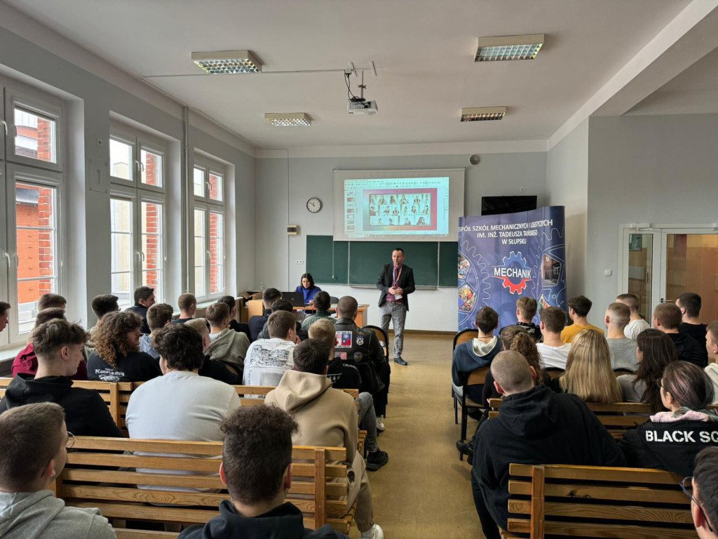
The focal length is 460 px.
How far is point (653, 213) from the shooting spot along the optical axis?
19.7 feet

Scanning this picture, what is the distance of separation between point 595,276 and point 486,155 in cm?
321

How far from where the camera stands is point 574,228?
22.0ft

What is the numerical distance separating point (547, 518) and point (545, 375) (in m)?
1.11

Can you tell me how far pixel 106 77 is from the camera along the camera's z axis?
491 centimetres

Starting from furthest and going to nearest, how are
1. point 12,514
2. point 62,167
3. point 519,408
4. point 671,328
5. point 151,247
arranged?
1. point 151,247
2. point 62,167
3. point 671,328
4. point 519,408
5. point 12,514

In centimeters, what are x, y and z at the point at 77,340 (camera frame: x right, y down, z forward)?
(-122, 30, 197)

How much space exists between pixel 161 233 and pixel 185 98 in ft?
6.07

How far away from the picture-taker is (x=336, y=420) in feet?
6.63

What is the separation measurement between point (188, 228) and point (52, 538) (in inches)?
236

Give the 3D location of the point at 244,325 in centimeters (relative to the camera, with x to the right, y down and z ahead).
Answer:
(-123, 60, 492)

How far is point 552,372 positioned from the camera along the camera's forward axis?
9.82ft

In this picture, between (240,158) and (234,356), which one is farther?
(240,158)

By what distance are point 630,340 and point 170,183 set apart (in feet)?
19.3

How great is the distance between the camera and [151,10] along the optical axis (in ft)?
12.3

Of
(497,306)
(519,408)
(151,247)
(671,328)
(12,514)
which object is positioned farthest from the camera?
(497,306)

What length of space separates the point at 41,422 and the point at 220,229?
289 inches

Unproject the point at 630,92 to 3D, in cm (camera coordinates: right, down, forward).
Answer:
(303, -198, 511)

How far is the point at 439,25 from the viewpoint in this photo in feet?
13.0

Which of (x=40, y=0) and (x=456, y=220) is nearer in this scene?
(x=40, y=0)

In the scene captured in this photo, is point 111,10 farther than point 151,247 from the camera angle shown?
No

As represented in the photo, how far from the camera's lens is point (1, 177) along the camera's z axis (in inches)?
154

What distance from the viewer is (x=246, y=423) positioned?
1.13m
